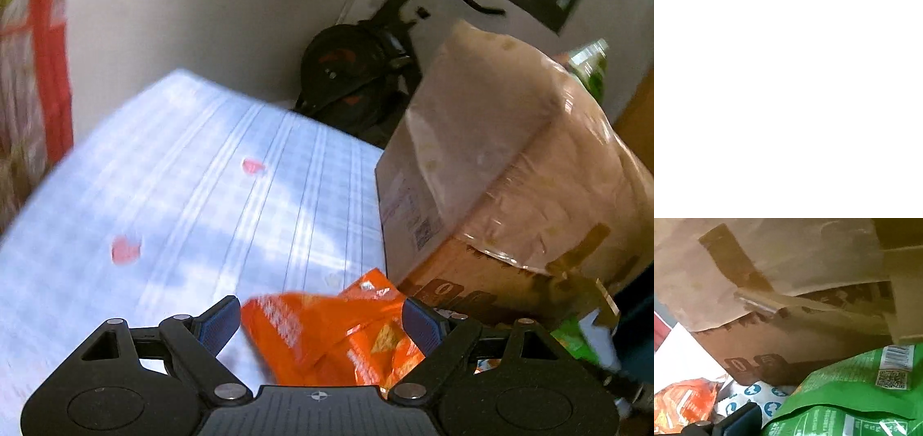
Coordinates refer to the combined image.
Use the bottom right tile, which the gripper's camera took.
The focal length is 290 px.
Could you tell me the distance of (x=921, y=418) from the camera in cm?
10.2

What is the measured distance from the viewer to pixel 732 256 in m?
0.188

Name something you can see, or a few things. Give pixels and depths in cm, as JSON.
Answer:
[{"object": "glossy green plastic snack bag", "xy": [862, 424], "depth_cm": 10.7}]

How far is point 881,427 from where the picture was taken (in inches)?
4.13

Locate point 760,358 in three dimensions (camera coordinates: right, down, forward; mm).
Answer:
(-26, 28, 271)

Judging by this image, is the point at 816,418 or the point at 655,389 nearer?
the point at 816,418

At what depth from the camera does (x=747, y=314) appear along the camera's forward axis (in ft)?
0.749

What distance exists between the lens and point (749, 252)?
0.180 m

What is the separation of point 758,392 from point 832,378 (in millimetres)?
144

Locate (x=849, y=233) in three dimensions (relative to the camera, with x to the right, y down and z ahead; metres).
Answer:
(0.031, -0.049, 0.146)

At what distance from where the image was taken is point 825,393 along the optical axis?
0.123 m

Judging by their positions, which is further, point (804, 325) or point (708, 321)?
point (708, 321)

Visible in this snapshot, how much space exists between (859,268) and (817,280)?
28 millimetres

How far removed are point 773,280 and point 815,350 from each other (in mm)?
73

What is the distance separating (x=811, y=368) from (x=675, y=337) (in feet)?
1.417

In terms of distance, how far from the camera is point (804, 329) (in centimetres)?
21.7

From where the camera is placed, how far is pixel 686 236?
18.9 centimetres

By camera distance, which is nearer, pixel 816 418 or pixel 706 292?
pixel 816 418
